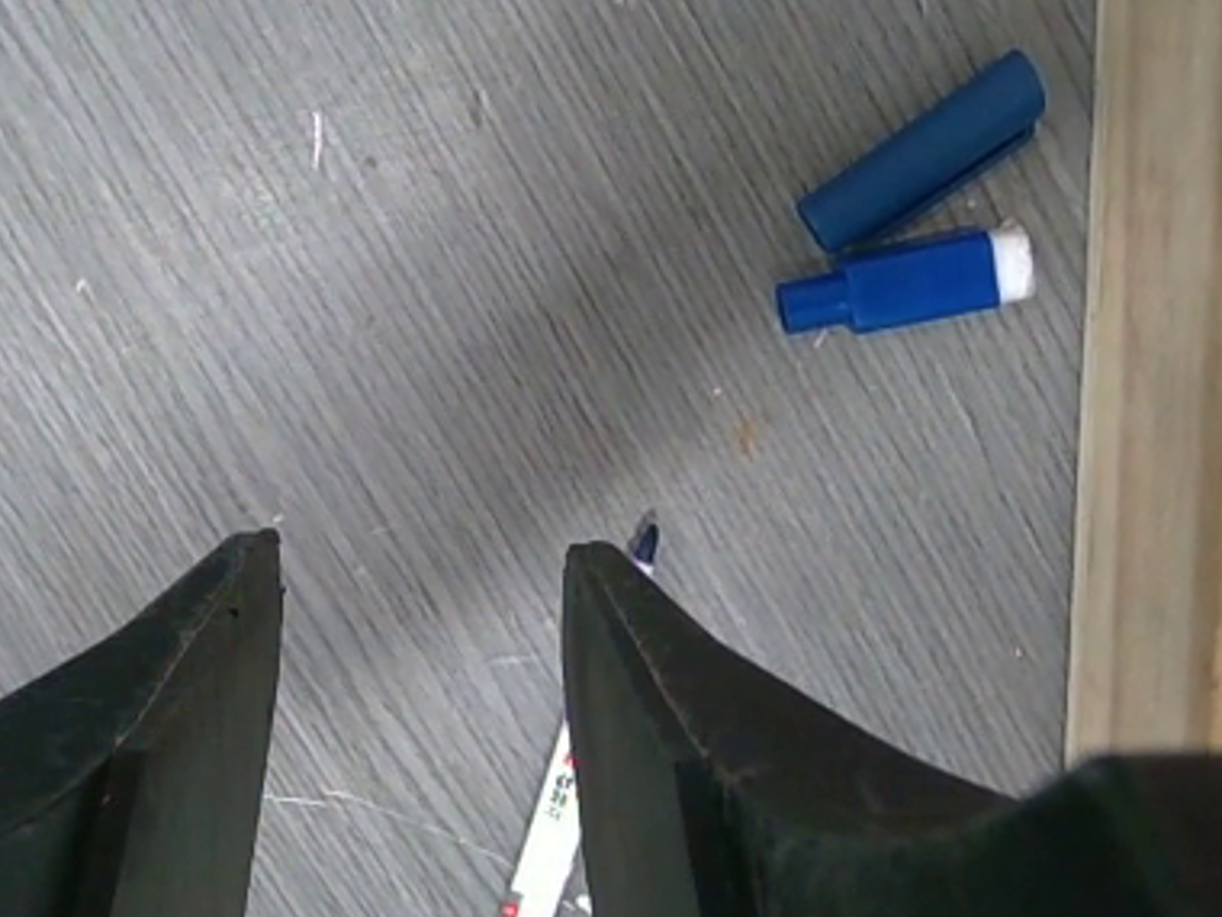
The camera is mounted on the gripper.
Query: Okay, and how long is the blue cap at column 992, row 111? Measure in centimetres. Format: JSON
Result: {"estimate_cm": 4.2}
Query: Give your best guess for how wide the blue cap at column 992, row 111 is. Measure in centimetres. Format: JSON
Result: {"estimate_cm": 1.3}
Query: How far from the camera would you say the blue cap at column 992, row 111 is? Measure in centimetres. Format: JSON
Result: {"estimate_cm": 20.1}
